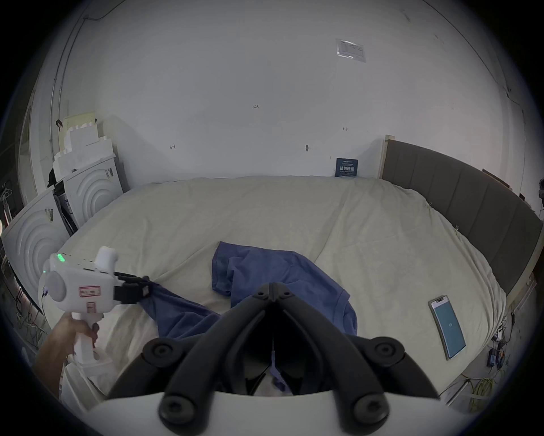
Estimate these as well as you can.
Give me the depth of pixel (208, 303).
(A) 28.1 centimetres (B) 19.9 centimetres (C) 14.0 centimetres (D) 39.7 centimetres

(A) 28.1 centimetres

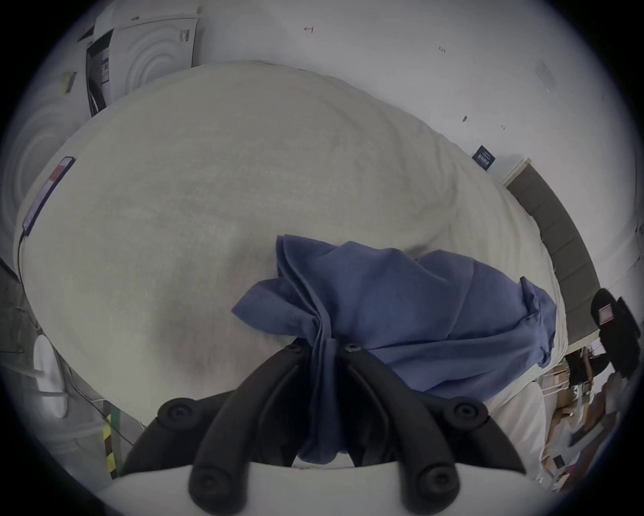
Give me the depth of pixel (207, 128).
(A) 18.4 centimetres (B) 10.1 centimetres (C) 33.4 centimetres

(A) 18.4 centimetres

